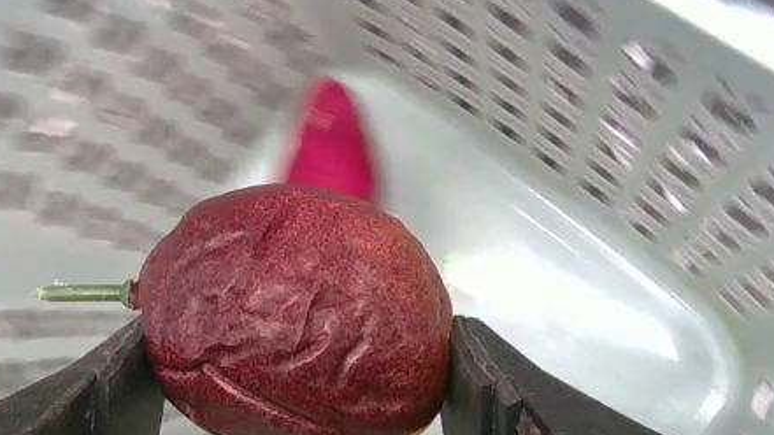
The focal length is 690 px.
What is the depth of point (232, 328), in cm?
11.8
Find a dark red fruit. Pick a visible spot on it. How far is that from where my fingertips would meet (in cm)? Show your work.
Where the fingertips would meet: pixel (309, 328), depth ≈ 14.9 cm
Dark red fruit: pixel (293, 304), depth ≈ 11.9 cm
Forward = object depth - fingertip depth = 11.9 - 14.9 = -3.0 cm
Right of the fingertips ≈ -0.1 cm
Down from the fingertips ≈ -0.7 cm
Straight-line distance = √(forward² + right² + down²) = √((-3.0)² + (-0.1)² + (-0.7)²) = 3.1 cm
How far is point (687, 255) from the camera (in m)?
0.254
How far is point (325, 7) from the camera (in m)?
0.281
